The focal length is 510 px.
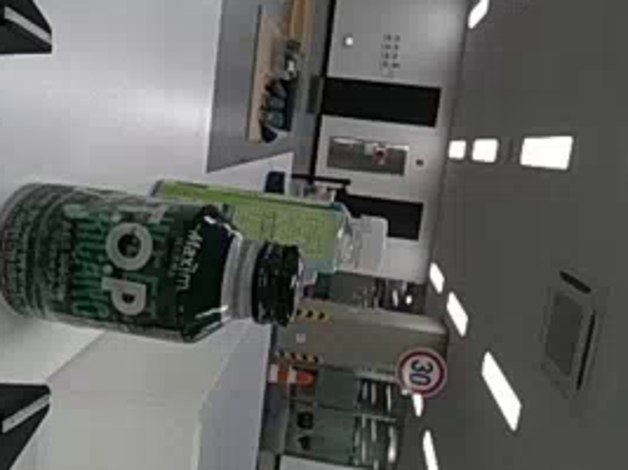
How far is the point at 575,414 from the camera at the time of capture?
3851mm

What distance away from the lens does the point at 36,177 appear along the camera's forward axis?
0.249 metres

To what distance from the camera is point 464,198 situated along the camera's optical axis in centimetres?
889.4

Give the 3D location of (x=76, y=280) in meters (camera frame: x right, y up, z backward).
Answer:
(-0.100, -0.019, -0.210)

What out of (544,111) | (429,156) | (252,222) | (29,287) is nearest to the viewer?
(29,287)

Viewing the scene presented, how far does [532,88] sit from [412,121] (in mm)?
5151

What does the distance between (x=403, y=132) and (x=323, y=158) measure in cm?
182.5

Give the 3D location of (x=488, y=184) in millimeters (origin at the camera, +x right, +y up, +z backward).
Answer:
(2499, 736, -7454)

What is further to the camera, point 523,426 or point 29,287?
point 523,426

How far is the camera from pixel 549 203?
16.229 feet

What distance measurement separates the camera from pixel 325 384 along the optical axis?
11770 millimetres

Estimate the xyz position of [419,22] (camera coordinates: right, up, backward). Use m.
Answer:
(2.207, 4.476, -10.635)

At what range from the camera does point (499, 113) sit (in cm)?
732.3

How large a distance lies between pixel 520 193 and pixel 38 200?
20.240 ft

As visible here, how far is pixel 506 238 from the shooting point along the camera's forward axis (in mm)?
6153

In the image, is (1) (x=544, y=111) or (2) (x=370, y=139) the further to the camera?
(2) (x=370, y=139)

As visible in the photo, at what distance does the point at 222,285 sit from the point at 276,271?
24mm

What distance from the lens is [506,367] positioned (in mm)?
5480

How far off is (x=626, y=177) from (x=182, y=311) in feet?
13.283

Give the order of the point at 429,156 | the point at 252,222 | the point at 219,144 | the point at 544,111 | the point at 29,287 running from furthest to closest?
1. the point at 429,156
2. the point at 544,111
3. the point at 219,144
4. the point at 252,222
5. the point at 29,287

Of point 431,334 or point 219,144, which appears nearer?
point 219,144

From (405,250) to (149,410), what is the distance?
11511 mm

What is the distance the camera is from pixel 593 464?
3510mm
